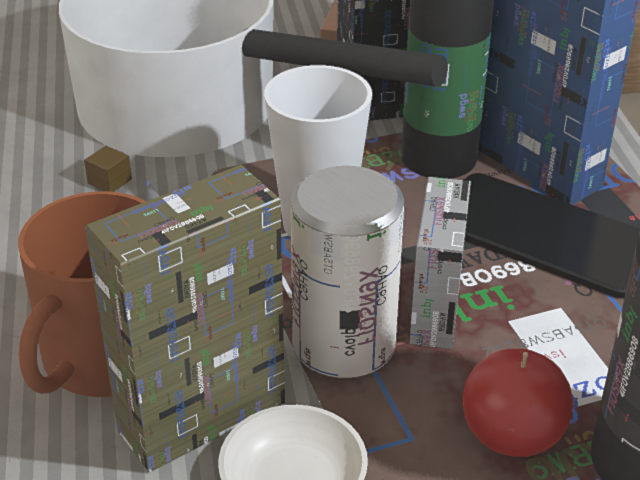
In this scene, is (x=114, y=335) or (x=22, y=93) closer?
(x=114, y=335)

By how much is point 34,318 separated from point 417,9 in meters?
0.35

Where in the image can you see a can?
[345,270]

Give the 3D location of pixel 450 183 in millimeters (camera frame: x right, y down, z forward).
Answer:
(84, -36, 734)

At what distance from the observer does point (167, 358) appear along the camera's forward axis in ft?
2.01

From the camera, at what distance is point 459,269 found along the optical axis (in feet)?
2.27

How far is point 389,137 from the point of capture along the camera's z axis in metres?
0.93

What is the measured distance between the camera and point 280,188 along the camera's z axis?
0.80 metres

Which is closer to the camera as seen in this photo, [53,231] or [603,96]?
[53,231]

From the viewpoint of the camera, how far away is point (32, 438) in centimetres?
67.5

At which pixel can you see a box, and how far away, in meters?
(439, 262), 0.690 meters

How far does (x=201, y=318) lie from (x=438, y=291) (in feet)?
0.55

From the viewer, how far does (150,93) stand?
2.836 feet

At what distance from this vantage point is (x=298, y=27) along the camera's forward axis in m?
1.07

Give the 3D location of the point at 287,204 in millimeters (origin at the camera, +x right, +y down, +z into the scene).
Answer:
(-23, -25, 802)

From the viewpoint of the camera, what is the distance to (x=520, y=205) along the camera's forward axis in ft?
2.76

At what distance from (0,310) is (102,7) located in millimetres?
321

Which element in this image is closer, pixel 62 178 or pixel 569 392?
pixel 569 392

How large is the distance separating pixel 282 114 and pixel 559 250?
0.22 meters
